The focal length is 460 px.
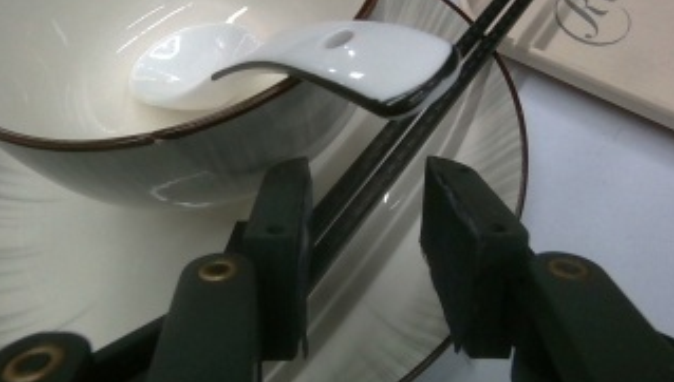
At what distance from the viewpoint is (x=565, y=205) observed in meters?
0.153

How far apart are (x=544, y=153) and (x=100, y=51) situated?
0.514 ft

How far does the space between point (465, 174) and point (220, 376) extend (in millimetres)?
59

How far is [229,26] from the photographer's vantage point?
15.7 cm

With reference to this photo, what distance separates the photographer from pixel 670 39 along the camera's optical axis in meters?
0.183

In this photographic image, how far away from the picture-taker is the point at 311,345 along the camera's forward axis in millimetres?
130

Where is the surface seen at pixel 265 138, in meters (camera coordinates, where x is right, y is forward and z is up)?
(-0.016, 0.098, 0.011)

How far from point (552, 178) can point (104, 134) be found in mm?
149

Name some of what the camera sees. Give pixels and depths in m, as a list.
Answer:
- white spoon (341, 58): 0.076 m

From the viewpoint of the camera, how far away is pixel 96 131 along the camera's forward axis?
0.462 feet

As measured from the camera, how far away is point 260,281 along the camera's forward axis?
7.4 cm

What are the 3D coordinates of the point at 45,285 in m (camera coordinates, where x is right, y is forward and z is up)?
(-0.091, 0.142, -0.030)

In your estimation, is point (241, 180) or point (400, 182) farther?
point (400, 182)

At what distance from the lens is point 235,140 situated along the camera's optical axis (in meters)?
0.094

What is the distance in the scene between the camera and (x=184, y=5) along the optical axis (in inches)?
6.21

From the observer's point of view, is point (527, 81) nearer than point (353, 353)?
No

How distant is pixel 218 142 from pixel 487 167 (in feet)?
0.274

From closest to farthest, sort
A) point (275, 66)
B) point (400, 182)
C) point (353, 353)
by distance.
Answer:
point (275, 66) → point (353, 353) → point (400, 182)
